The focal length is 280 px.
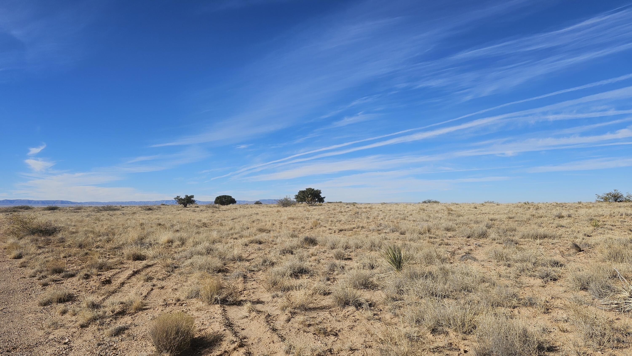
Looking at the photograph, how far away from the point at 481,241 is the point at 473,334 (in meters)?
9.17

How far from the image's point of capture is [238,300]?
665 centimetres

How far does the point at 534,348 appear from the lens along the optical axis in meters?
4.03

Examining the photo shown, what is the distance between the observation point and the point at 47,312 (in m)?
6.09

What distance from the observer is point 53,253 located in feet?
37.1

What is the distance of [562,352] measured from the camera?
3.97 m

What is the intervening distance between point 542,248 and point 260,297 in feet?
34.2

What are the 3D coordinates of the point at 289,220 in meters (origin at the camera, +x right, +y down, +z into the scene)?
(-2.02, 3.23, 21.14)

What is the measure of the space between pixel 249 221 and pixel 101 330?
16.4m

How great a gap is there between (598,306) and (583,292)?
3.06 ft

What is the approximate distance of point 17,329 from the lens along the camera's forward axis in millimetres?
5219

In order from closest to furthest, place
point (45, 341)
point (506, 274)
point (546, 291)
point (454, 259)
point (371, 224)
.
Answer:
point (45, 341), point (546, 291), point (506, 274), point (454, 259), point (371, 224)

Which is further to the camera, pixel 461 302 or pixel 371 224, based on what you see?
pixel 371 224

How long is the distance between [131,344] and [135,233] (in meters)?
11.8

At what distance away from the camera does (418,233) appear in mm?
14305

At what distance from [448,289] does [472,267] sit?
2422 millimetres

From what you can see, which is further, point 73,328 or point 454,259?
point 454,259

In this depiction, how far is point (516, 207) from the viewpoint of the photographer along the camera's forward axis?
25.8m

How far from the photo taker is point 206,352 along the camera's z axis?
14.9 feet

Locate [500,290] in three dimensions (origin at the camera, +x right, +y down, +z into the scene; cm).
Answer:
(399, 244, 609)

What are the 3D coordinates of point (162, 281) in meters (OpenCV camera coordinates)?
(-4.43, 3.00, 8.12)

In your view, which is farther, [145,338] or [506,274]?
[506,274]

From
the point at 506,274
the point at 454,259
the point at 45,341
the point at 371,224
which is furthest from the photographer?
the point at 371,224
